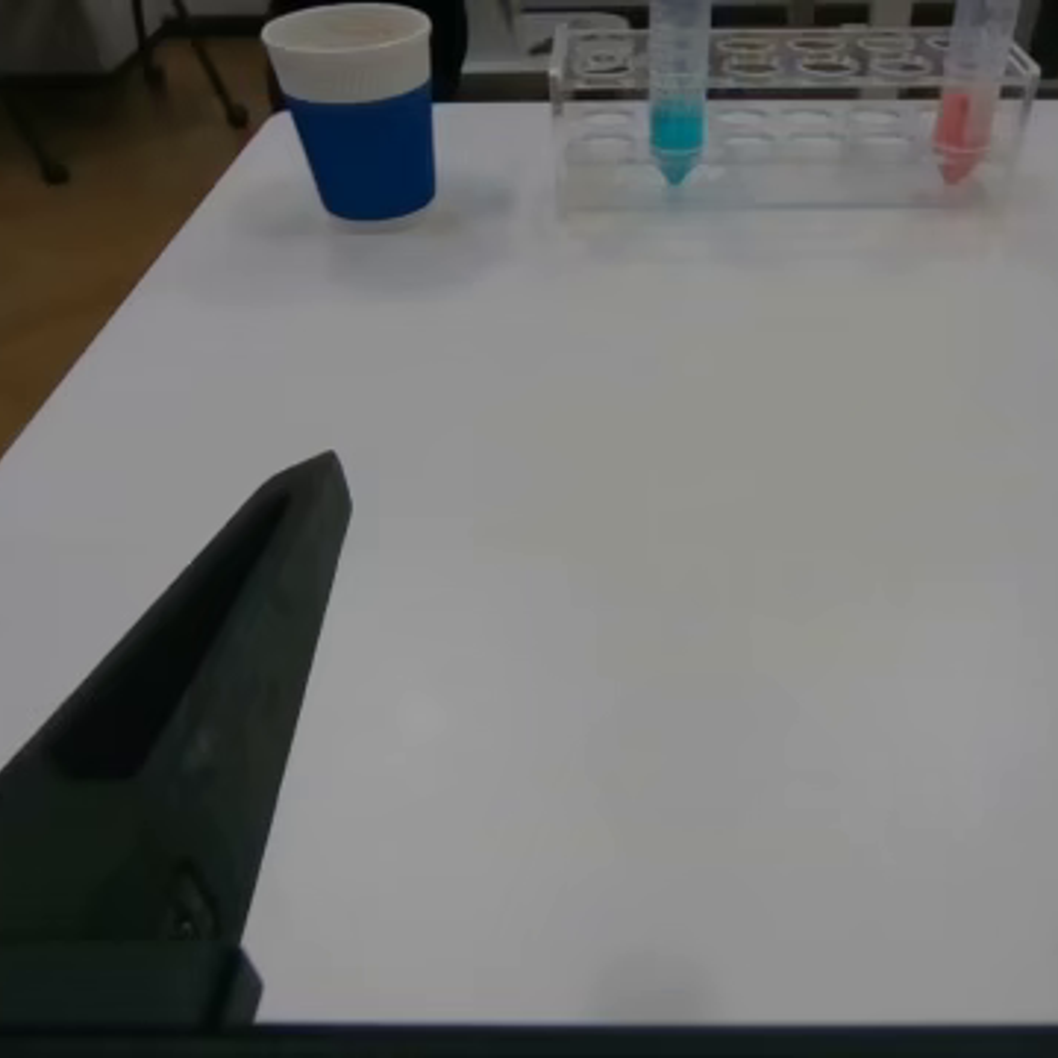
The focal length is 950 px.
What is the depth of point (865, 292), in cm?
44.3
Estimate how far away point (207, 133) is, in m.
2.47
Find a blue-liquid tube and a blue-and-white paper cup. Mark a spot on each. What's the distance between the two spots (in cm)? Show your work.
Blue-liquid tube: at (671, 113), depth ≈ 46.8 cm
Blue-and-white paper cup: at (351, 57), depth ≈ 41.7 cm
Offset in the image plane ≈ 14.3 cm
Depth offset = 46.8 − 41.7 = 5.1 cm
Straight-line distance = √(offset in the image plane² + depth offset²) = √(14.3² + 5.1²) = 15.2 cm
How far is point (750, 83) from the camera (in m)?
0.49
